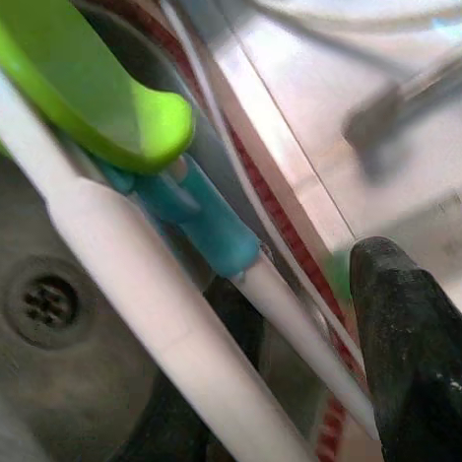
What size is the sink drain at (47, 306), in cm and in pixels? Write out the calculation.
Real size ≈ 8.3 cm
Edge pixels: (41, 347), (56, 259)
Size in pixels = √((56 − 41)² + (347 − 259)²) = 89 px
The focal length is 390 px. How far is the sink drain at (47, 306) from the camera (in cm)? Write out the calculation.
Depth = focal length × real size ÷ size in pixels = 390 × 8.3 ÷ 89 = 36.4 cm
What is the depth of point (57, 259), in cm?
37.5
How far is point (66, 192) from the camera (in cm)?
6.4
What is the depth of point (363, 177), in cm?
46.6
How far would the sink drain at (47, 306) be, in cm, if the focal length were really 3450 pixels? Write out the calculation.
Depth = focal length × real size ÷ size in pixels = 3450 × 8.3 ÷ 89 = 321.7 cm
